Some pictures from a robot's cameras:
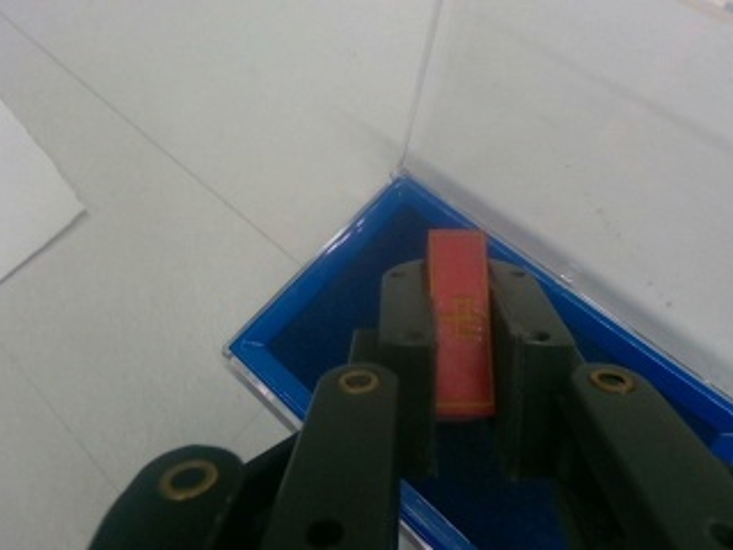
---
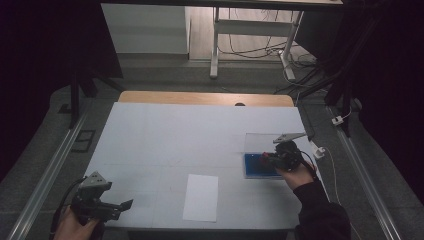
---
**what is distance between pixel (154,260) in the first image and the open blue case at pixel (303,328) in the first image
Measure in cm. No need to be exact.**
7

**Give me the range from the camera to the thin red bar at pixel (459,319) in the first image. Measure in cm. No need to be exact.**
9

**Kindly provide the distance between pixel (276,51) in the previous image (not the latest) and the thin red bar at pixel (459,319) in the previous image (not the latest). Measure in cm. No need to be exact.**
19

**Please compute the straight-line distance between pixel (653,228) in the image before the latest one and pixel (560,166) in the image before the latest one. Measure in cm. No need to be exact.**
4

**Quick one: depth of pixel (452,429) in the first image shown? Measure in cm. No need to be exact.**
14

